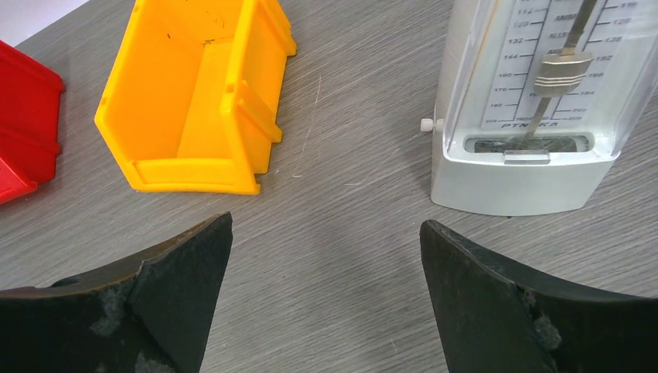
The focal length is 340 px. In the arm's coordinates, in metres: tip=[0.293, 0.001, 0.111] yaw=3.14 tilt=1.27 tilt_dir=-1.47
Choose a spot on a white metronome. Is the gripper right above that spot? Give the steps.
White metronome: pixel (535, 101)
Spot straight below the gripper: (371, 259)
Offset right in the picture ≈ 0.094 m
Offset up in the picture ≈ 0.048 m
Picture right, in the arm's axes = (cos(yaw), sin(yaw)) = (cos(3.14), sin(3.14)) = (-1.000, 0.002)
Picture up, in the arm's axes = (-sin(yaw), cos(yaw)) = (-0.002, -1.000)
Move = offset right × picture right + offset up × picture up = 0.094 × (-1.000, 0.002) + 0.048 × (-0.002, -1.000) = (-0.094, -0.048) m
Target = tip + move = (0.293, 0.001) + (-0.094, -0.048) = (0.199, -0.047) m
Length of the move = √((-0.094)² + (-0.048)²) = 0.106 m
Lined up (within 0.02 m)? 0.106 ≥ 0.02, so no
